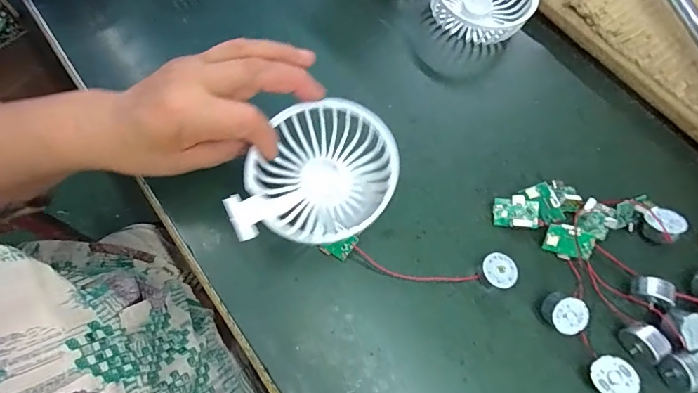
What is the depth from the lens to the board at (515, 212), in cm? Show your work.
Edge pixels: (491, 212), (538, 212)
Physical size across the line of sight ≈ 3.5 cm
Size in the image = 538 - 491 = 47 px
Focal length ≈ 420 px
Depth = focal length * physical size / size in the image = 420 * 3.5 / 47 = 31.3 cm
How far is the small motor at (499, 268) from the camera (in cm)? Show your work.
Edge pixels: (499, 252), (499, 289)
Physical size across the line of sight ≈ 2.6 cm
Size in the image = 289 - 252 = 37 px
Depth = focal length * physical size / size in the image = 420 * 2.6 / 37 = 29.5 cm
